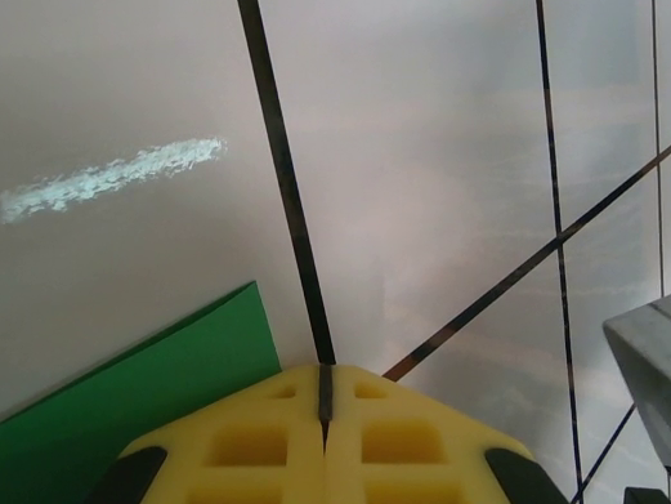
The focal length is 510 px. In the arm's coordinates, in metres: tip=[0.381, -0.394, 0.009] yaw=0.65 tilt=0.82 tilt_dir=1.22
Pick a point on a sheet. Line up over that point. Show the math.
Sheet: pixel (88, 409)
Where the gripper would land: (311, 385)
Offset right in the image ≈ -0.040 m
Offset up in the image ≈ 0.008 m (measured in the arm's xy plane; from this camera angle, the point appears below the landing spot)
Image right, in the arm's axes = (cos(yaw), sin(yaw)) = (cos(0.65), sin(0.65)) = (0.796, 0.605)
Image up, in the arm's axes = (-sin(yaw), cos(yaw)) = (-0.605, 0.796)
Move = offset right * image right + offset up * image up = -0.040 * (0.796, 0.605) + 0.008 * (-0.605, 0.796) = (-0.037, -0.018) m
Target = tip + move = (0.381, -0.394) + (-0.037, -0.018) = (0.344, -0.412) m
Length of the move = sqrt((-0.037)^2 + (-0.018)^2) = 0.041 m
Lined up already (within 0.02 m)? 0.041 >= 0.02, so no
